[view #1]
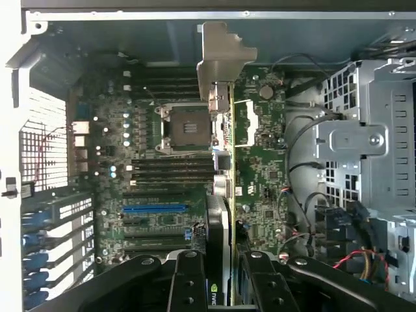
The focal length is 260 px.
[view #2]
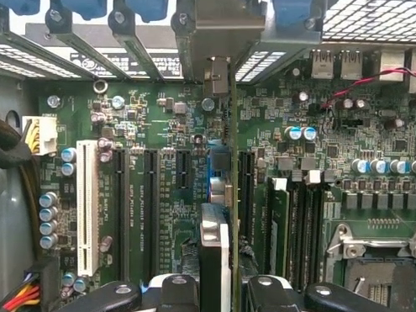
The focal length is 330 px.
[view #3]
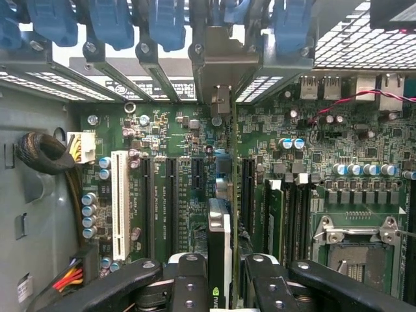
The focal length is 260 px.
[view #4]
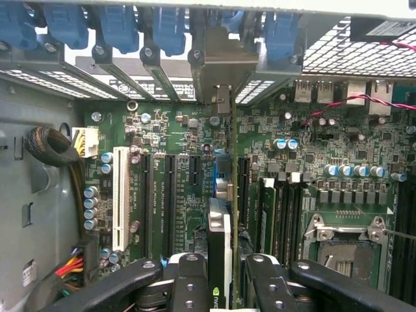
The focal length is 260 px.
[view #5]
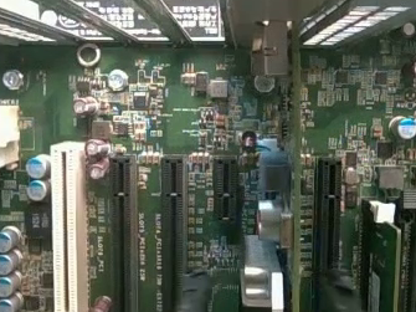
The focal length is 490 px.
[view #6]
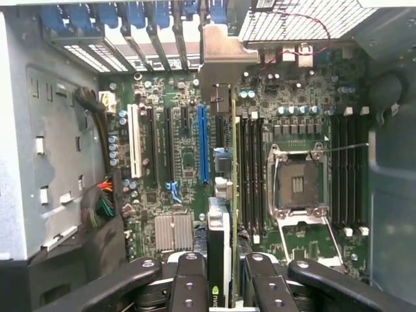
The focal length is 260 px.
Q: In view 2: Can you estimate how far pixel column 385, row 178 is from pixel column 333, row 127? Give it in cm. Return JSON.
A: {"answer_cm": 5.0}
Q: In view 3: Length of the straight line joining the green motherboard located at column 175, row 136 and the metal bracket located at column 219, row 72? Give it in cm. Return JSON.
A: {"answer_cm": 10.4}
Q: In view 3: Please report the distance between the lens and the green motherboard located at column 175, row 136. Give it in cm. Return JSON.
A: {"answer_cm": 20.9}
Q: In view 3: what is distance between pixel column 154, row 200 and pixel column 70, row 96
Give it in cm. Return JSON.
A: {"answer_cm": 9.9}
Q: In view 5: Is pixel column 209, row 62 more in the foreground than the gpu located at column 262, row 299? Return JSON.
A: {"answer": false}
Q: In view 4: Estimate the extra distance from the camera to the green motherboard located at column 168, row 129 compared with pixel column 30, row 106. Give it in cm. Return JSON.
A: {"answer_cm": 5.9}
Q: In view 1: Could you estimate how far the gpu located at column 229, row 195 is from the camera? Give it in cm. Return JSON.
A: {"answer_cm": 14.7}
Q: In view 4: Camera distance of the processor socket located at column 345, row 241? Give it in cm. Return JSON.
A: {"answer_cm": 22.5}
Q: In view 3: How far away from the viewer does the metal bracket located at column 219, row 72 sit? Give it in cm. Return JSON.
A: {"answer_cm": 11.2}
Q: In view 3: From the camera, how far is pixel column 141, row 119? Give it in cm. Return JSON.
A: {"answer_cm": 20.6}
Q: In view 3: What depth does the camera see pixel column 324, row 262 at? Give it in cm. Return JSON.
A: {"answer_cm": 21.7}
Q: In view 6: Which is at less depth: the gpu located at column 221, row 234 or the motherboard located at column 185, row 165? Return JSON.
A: {"answer": "gpu"}
